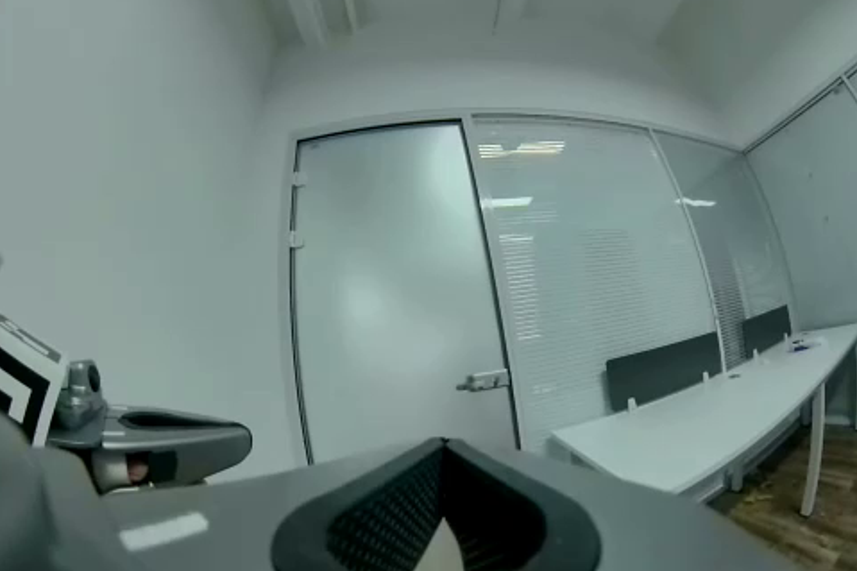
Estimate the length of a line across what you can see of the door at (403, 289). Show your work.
True size ≈ 88.4 cm
Endpoints: (289, 302), (492, 280)
Apparent size = sqrt((492 - 289)^2 + (302 - 280)^2) = 204 px
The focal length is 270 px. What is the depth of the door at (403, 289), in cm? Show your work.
Distance from the camera = focal length * true size / apparent size = 270 * 88.4 / 204 = 117.0 cm
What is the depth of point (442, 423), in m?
1.027
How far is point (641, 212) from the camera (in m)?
1.209
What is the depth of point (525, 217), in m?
1.175
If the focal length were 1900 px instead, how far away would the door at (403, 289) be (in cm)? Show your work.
Distance from the camera = focal length * true size / apparent size = 1900 * 88.4 / 204 = 823.3 cm
